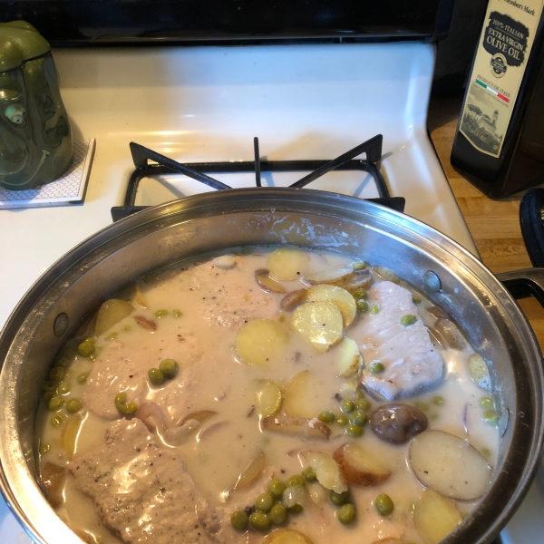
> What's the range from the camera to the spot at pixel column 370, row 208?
around 54.4 cm
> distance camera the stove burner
around 60.9 cm
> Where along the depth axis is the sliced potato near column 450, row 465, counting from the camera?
around 46.8 cm
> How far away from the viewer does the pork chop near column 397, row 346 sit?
around 52.5 cm
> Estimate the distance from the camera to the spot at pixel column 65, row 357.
around 52.2 cm
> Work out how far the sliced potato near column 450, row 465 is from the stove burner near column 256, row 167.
around 28.2 cm
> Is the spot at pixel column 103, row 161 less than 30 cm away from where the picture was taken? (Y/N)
N
